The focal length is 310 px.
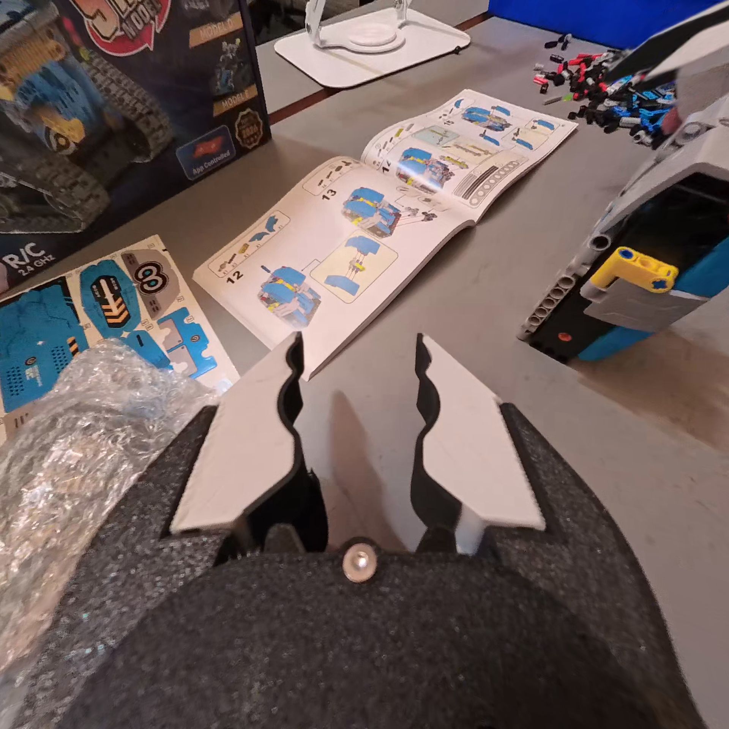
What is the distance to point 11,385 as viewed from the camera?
189 millimetres

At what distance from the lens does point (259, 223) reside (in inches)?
9.41

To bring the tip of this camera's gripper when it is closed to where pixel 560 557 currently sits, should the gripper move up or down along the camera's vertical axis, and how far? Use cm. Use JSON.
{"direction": "down", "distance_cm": 5.0}

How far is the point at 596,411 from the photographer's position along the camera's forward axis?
174mm

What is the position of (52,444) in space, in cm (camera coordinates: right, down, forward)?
(-12.8, 3.3, 12.6)

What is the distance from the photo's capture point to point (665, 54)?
0.196m

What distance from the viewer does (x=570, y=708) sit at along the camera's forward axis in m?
0.038

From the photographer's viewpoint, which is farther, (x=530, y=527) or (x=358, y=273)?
(x=358, y=273)

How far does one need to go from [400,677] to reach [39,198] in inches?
12.47

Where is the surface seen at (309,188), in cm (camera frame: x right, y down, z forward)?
(-4.4, -14.1, 24.5)

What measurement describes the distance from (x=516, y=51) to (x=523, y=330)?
43.8 centimetres

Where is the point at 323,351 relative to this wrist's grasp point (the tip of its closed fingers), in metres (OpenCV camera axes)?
(-0.026, 0.006, 0.039)

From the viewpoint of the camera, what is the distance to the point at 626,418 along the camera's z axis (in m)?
0.171

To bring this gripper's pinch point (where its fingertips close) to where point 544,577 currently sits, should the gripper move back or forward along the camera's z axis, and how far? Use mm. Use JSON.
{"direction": "back", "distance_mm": 99}

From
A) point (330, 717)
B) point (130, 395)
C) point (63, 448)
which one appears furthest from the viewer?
point (130, 395)

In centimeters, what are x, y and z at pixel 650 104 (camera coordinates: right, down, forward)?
(29.2, -26.6, 31.2)

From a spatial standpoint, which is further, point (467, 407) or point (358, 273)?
point (358, 273)

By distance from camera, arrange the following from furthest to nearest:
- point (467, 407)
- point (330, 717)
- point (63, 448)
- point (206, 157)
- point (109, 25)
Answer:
1. point (206, 157)
2. point (109, 25)
3. point (63, 448)
4. point (467, 407)
5. point (330, 717)

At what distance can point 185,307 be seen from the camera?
0.214 meters

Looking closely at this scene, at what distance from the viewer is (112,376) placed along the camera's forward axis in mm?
158

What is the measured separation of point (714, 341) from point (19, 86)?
43.6cm

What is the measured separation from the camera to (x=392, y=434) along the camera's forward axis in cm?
17.1

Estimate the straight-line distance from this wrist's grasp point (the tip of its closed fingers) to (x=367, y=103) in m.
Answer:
0.332

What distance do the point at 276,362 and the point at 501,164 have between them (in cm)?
27.2

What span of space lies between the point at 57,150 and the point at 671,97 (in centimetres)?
54.9

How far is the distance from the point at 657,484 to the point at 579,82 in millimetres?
427
